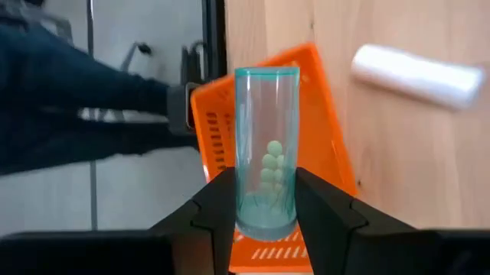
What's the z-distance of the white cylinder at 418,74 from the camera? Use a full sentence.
From where the picture was taken, the white cylinder at 418,74 is about 16.7 centimetres away.
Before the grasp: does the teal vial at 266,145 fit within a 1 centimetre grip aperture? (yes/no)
no
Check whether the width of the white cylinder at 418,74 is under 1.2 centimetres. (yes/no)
no
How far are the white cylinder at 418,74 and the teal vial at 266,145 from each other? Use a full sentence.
Between the white cylinder at 418,74 and the teal vial at 266,145, the distance is 14.0 centimetres.
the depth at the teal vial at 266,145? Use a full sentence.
The teal vial at 266,145 has a depth from the camera of 9.3 centimetres.
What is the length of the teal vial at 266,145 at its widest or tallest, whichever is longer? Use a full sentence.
The estimate for the length of the teal vial at 266,145 is 6.5 centimetres.
